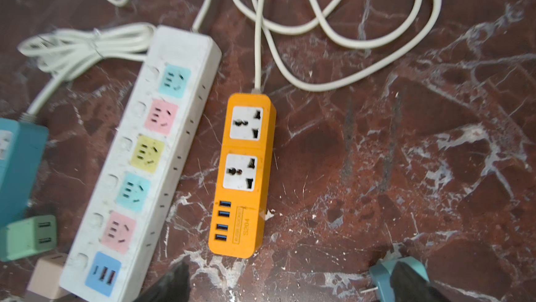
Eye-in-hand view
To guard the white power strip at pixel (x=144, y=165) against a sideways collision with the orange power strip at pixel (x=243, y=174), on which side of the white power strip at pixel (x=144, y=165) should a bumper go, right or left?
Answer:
right
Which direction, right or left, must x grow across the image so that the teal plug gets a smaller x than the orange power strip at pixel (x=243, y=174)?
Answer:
left
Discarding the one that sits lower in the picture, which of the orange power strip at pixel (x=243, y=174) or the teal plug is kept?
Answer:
the orange power strip
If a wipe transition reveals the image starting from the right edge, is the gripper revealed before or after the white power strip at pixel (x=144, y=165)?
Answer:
before
